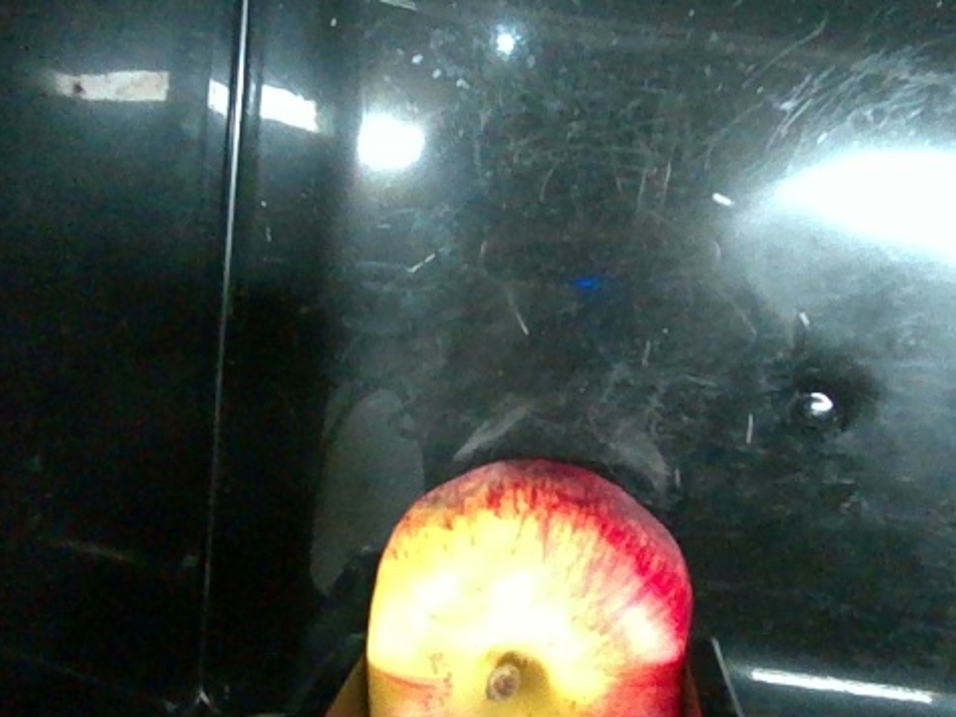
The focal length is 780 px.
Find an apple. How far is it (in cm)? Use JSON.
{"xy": [532, 613], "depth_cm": 14.1}
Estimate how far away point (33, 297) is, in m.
0.138
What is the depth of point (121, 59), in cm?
15.1
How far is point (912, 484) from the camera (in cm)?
19.1
